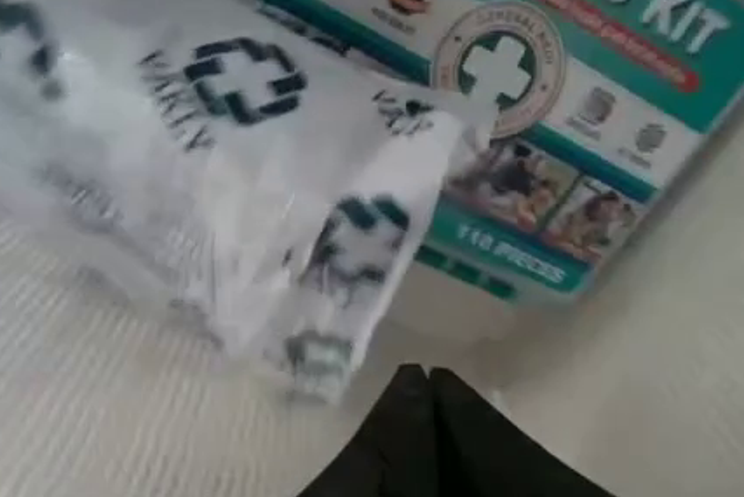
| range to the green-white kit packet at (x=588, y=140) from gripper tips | 103 millimetres |
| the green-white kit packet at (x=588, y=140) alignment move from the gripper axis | right: 51 millimetres; up: 43 millimetres |
